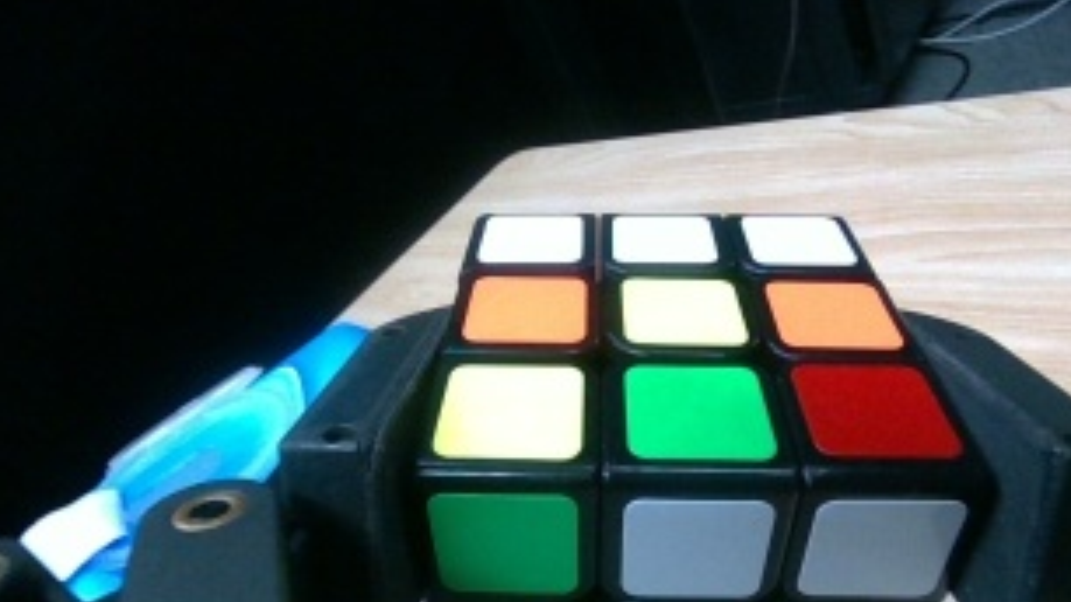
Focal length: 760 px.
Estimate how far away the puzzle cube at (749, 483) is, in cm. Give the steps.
Physical span ~ 5.6 cm
Edge pixels: (418, 483), (988, 483)
Span in pixels = 988 - 418 = 570 px
Depth = focal length * physical span / span in pixels = 760 * 5.6 / 570 = 7.5 cm
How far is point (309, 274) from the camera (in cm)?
107.4
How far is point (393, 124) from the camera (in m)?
1.20
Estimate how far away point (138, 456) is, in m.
0.35
